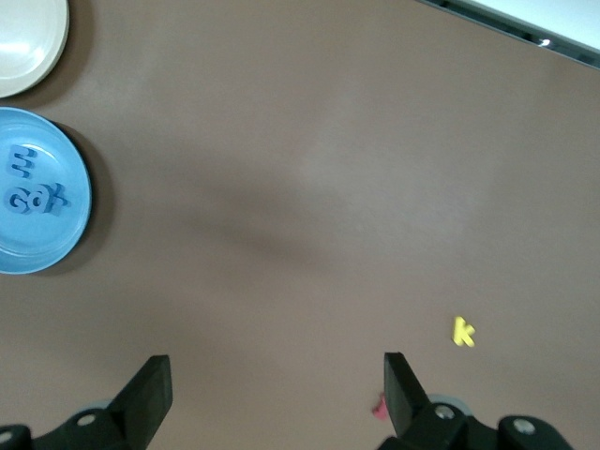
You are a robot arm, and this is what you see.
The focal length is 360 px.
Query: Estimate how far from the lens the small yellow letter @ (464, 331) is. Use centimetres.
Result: roughly 42.9 centimetres
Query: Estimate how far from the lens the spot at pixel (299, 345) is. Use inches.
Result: roughly 17.6 inches
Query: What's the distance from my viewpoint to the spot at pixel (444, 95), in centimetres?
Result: roughly 40.8 centimetres
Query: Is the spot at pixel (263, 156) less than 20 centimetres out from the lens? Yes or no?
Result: no
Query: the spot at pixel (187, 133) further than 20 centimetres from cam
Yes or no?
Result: yes
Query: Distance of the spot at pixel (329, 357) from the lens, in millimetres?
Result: roughly 446 millimetres
